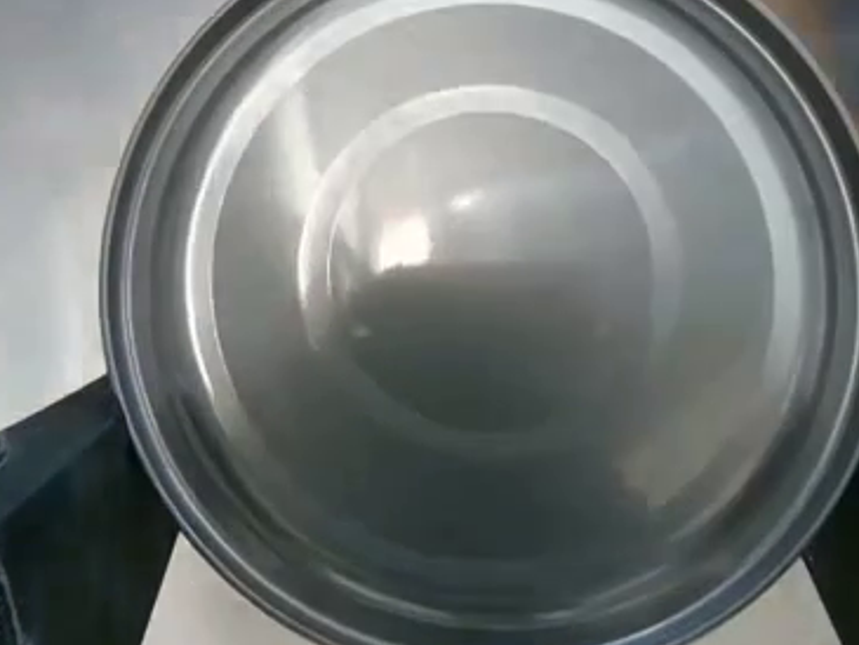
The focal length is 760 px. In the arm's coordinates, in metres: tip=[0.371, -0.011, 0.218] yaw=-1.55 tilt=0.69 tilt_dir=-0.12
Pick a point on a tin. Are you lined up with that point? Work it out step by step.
Tin: at (493, 276)
Where the gripper would land, going straight down: (494, 383)
Error right in the picture ≈ -0.007 m
Error up in the picture ≈ 0.006 m
Picture right, in the arm's axes = (cos(yaw), sin(yaw)) = (cos(-1.55), sin(-1.55)) = (0.021, -1.000)
Picture up, in the arm's axes = (-sin(yaw), cos(yaw)) = (1.000, 0.021)
Move = error right × picture right + error up × picture up = -0.007 × (0.021, -1.000) + 0.006 × (1.000, 0.021) = (0.006, 0.007) m
Goal = tip + move = (0.371, -0.011) + (0.006, 0.007) = (0.377, -0.004) m
Distance to move = √(0.006² + 0.007²) = 0.009 m
Lined up (within 0.02 m)? 0.009 < 0.02, so yes
